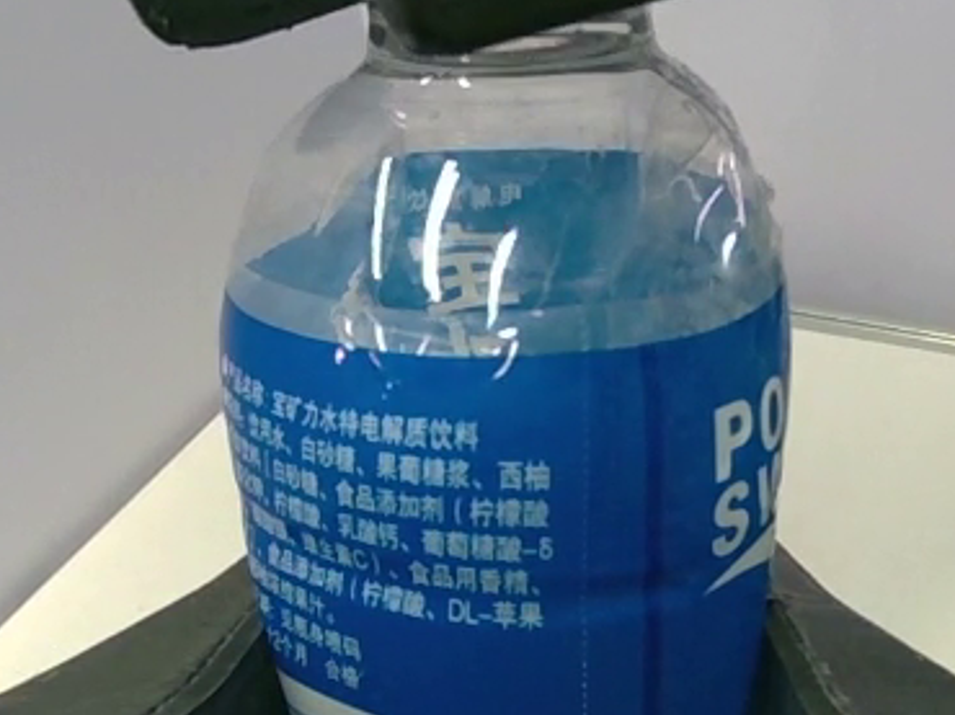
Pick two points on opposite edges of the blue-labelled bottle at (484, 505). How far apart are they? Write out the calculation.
True size ≈ 4.4 cm
Endpoints: (242, 503), (776, 508)
Size in pixels = √((776 − 242)² + (508 − 503)²) = 534 px
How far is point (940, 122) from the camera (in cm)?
85.5
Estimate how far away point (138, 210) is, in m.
0.857
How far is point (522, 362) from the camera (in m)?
0.078
